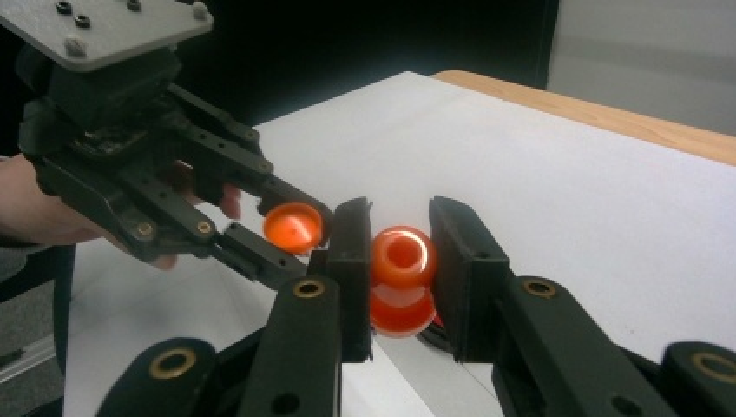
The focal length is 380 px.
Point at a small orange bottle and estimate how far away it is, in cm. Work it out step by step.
Position in the image: (405, 254)
Opposite edges: (401, 336), (405, 227)
Span in pixels = sqrt((405 - 401)^2 + (336 - 227)^2) = 109 px
True span ≈ 2.7 cm
Distance = focal length * true span / span in pixels = 380 * 2.7 / 109 = 9.4 cm
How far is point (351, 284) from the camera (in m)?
0.075
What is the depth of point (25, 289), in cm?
123.0
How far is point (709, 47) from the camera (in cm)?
118.9
